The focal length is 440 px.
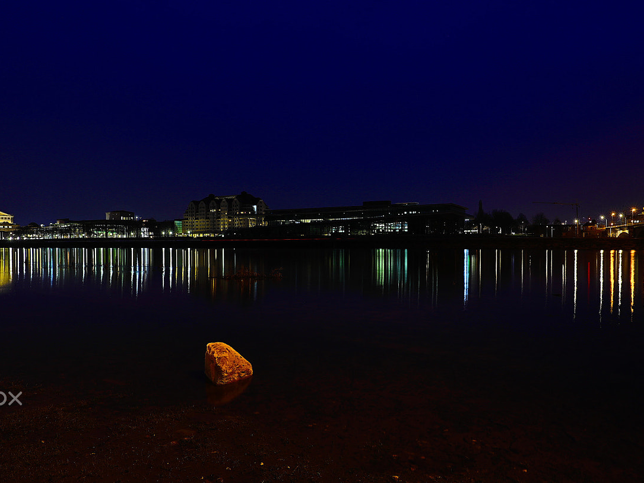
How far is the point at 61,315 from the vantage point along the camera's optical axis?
11889 mm

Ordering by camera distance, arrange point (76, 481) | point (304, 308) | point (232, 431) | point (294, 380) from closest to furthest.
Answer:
point (76, 481) → point (232, 431) → point (294, 380) → point (304, 308)

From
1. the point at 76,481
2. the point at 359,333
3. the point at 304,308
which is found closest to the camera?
the point at 76,481

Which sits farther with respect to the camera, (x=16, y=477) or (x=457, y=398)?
(x=457, y=398)

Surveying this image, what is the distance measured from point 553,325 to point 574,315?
4.89 ft

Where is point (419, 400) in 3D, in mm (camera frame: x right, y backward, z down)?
(1200, -5327, 1946)

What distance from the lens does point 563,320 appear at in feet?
32.7

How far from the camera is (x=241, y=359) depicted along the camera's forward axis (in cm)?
653

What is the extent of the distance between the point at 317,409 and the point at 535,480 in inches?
94.4

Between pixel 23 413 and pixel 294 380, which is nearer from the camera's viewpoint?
pixel 23 413

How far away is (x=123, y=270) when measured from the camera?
91.3 feet

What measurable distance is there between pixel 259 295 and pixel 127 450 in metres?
11.1

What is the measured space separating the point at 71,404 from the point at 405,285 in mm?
13529

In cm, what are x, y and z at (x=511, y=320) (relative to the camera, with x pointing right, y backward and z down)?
(445, -1012, 187)

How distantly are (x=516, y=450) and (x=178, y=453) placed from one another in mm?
3148

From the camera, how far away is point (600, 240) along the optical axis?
177 ft

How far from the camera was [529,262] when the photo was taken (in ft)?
107

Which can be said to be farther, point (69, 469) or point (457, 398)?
point (457, 398)

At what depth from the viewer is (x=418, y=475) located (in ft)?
12.1

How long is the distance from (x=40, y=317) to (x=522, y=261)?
32254 mm

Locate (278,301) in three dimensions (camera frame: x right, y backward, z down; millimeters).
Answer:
(-1321, -13869, 1864)

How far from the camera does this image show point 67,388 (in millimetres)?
6065

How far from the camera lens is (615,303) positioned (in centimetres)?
1218
